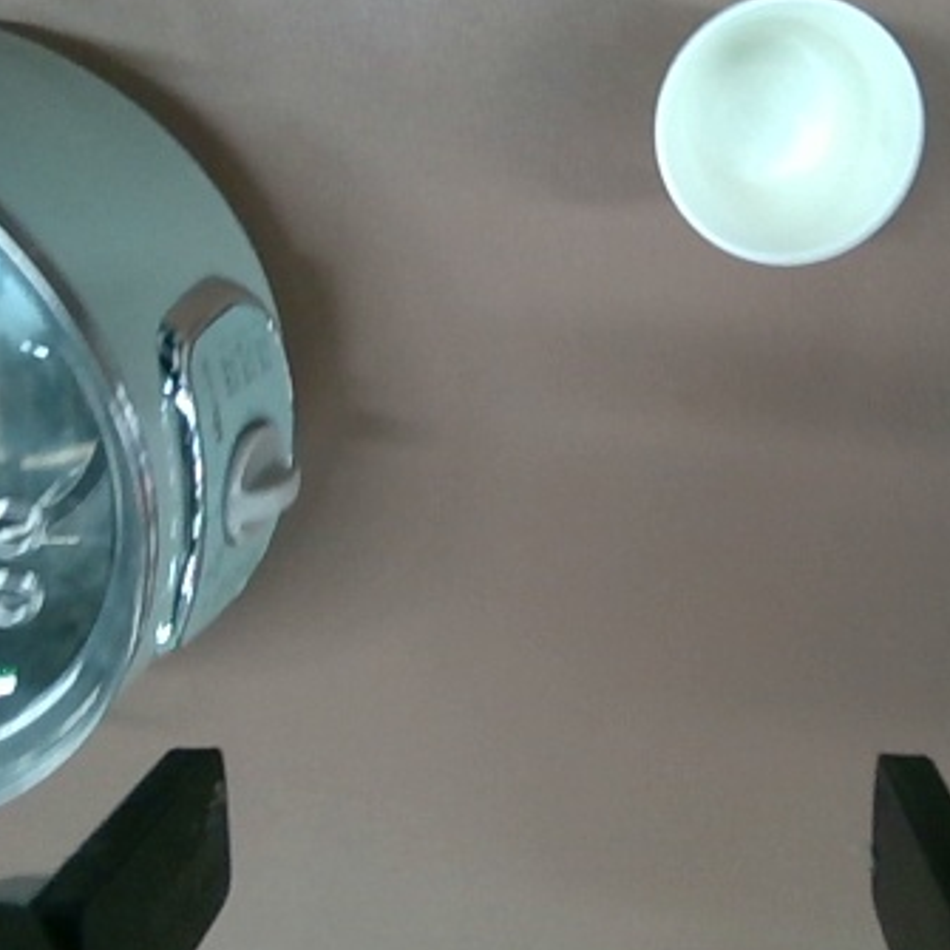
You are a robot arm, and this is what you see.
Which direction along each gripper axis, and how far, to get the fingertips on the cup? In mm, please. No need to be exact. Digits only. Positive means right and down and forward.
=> [62, -132, 181]
